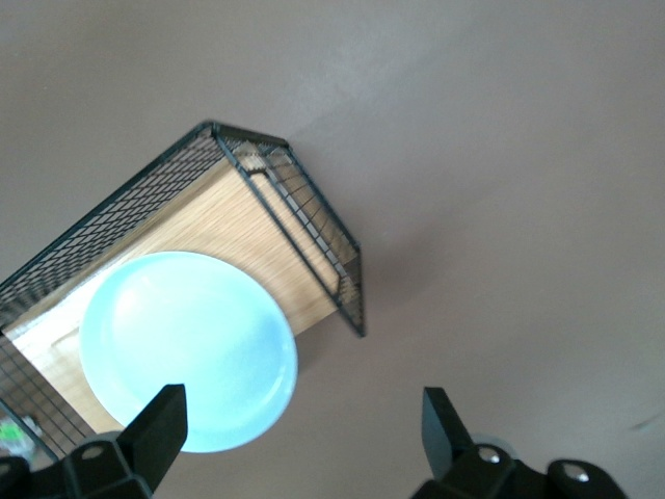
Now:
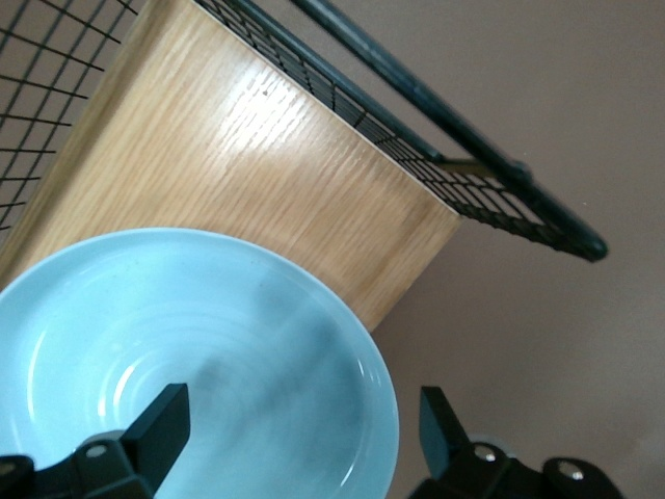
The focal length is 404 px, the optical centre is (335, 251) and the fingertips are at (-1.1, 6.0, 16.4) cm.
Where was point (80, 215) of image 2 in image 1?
[170, 233]
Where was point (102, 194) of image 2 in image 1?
[185, 226]
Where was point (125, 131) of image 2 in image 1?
[205, 201]
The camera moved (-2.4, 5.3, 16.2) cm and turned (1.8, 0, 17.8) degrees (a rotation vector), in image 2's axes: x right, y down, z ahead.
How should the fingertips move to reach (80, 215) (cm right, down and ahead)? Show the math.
Same point in image 1: (170, 233)
Lens distortion: small
Corrected for the turn = (170, 233) rotated by (-1.8, 0, -17.8) degrees = (174, 297)
Disparity in x = 174 - 80 = 94 px
Pixels from centre = 174 - 335 = -161 px
Depth = (focal length · move right - pixels from centre · move ahead) / disparity = (404 · (-2.4) - (-161) · 16.2) / 94 = (-969.6 - (-2608.2)) / 94 = 1638.6 / 94 = 17.4 cm
Right of the camera = (x - centre x) · depth / focal length = (80 - 335) · 17.4 / 404 = -11.0 cm
Down from the camera = (y - centre y) · depth / focal length = (215 - 251) · 17.4 / 404 = -1.6 cm
From the fingertips = (right, down, depth) - fingertips = (-11.0, -1.6, 17.4) - (-1.1, 6.0, 16.4) = (-9.9, -7.6, 1.0) cm
Between the fingers? no
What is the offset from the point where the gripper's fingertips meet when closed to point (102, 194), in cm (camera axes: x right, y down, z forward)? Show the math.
Same point in image 1: (185, 226)
Lens distortion: small
Corrected for the turn = (185, 226) rotated by (-1.8, 0, -17.8) degrees = (186, 286)
Disparity in y = 286 - 194 = 92 px
Pixels from centre = 286 - 251 = 35 px
Depth = (focal length · move down - pixels from centre · move ahead) / disparity = (404 · 5.3 - 35 · 16.2) / 92 = (2141.2 - 567) / 92 = 1574.2 / 92 = 17.1 cm
Right of the camera = (x - centre x) · depth / focal length = (102 - 335) · 17.1 / 404 = -9.9 cm
Down from the camera = (y - centre y) · depth / focal length = (194 - 251) · 17.1 / 404 = -2.4 cm
From the fingertips = (right, down, depth) - fingertips = (-9.9, -2.4, 17.1) - (-1.1, 6.0, 16.4) = (-8.8, -8.4, 0.7) cm
Between the fingers? no
